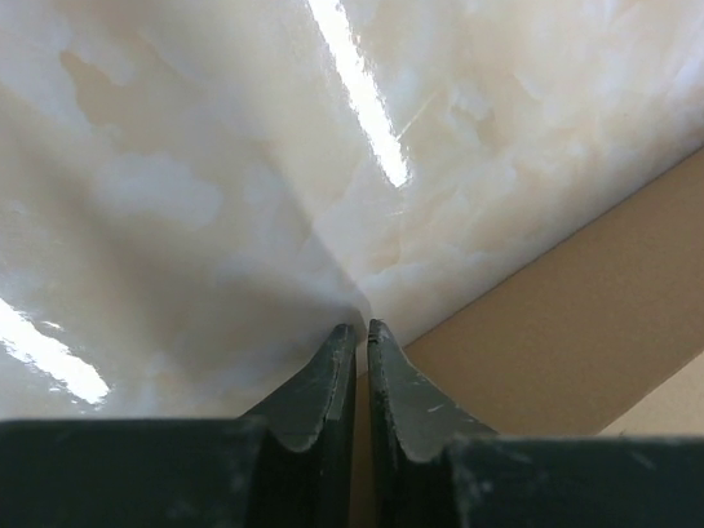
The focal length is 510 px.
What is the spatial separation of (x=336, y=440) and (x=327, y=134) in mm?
71

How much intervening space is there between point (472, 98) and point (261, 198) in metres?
0.06

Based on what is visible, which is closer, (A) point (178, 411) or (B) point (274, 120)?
(B) point (274, 120)

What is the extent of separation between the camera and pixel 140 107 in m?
0.10

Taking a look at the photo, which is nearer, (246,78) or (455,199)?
(246,78)

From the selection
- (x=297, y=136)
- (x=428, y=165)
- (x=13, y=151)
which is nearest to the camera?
(x=13, y=151)

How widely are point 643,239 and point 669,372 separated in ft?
0.17

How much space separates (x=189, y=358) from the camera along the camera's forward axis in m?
0.13

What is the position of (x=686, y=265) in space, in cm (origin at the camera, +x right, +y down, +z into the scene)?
(10.0, 0.0, 14.8)

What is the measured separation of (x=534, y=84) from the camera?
0.462 feet

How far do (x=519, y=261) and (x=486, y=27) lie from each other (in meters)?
0.08

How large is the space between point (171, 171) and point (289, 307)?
0.05 meters

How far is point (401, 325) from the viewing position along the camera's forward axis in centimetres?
16.0

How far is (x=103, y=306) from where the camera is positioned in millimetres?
114

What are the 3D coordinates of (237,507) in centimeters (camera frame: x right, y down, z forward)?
(-0.7, 1.6, 3.2)

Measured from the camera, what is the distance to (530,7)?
0.13m

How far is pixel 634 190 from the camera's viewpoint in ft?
0.60

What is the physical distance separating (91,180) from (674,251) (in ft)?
0.53

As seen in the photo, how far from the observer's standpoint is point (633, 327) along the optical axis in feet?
0.46

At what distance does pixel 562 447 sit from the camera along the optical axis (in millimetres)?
33

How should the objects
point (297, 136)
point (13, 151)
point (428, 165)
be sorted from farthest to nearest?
1. point (428, 165)
2. point (297, 136)
3. point (13, 151)

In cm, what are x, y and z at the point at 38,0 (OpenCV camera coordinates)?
(-5.3, -4.5, 8.5)
